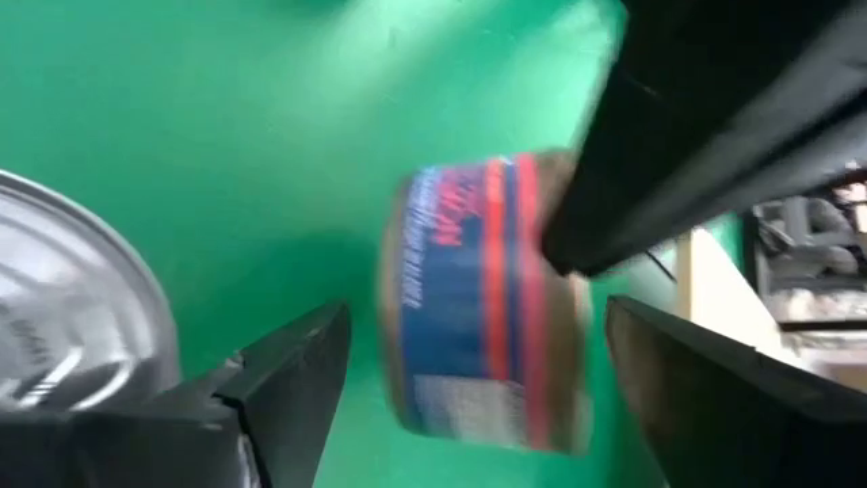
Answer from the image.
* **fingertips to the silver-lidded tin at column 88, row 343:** 8 centimetres
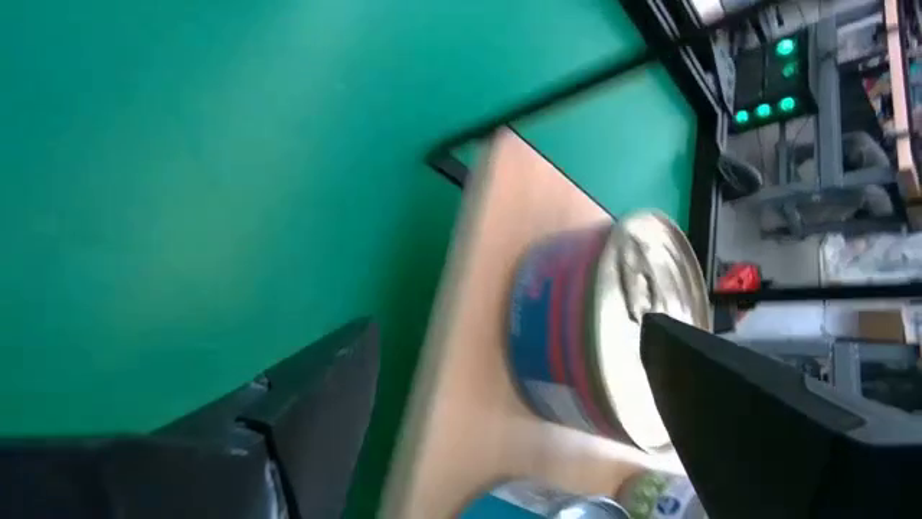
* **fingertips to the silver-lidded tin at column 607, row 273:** 6 centimetres
